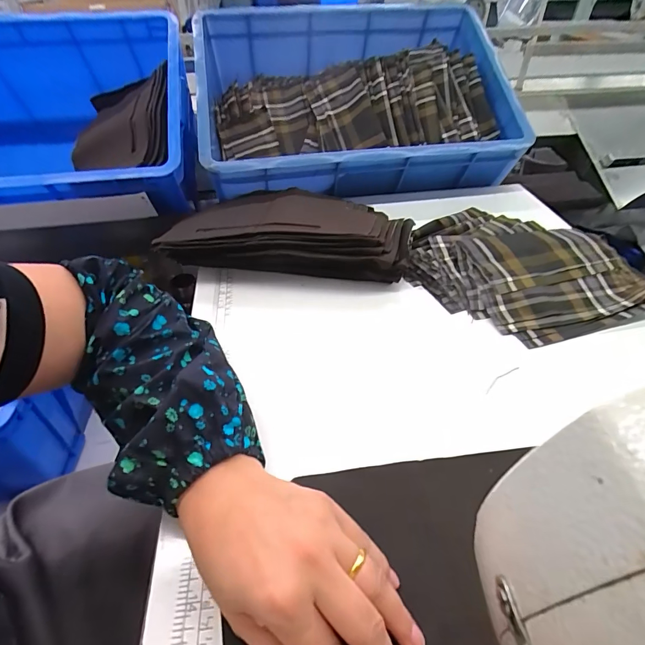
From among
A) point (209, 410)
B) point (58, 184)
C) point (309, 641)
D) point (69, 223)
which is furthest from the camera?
point (69, 223)

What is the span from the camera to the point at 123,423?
27.5 centimetres

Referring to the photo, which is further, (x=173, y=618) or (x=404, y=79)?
(x=404, y=79)

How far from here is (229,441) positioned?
9.81 inches

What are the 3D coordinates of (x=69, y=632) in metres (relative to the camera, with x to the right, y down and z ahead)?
(-0.238, 0.292, 0.351)

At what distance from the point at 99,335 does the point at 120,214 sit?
14.33 inches

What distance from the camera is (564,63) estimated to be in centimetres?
95.4

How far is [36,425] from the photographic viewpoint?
574 millimetres

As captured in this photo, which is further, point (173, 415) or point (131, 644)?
point (131, 644)

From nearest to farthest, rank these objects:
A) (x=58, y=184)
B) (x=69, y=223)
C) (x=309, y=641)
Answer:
(x=309, y=641)
(x=58, y=184)
(x=69, y=223)

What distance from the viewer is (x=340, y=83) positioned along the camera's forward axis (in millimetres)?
651

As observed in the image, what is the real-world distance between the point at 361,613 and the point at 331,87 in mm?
722

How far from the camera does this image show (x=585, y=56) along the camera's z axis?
973mm

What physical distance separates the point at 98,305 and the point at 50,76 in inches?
25.71

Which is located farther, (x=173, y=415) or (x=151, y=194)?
(x=151, y=194)

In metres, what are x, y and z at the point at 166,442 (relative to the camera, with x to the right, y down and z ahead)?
(-0.098, 0.076, 0.234)

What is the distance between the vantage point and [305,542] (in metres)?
0.199

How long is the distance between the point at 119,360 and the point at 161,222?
14.92 inches

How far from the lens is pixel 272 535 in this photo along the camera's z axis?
0.670 ft

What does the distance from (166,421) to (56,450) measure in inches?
20.85

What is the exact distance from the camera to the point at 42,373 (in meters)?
0.277

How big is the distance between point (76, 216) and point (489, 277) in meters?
0.592

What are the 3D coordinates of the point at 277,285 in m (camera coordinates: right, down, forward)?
(-0.057, -0.047, 0.467)
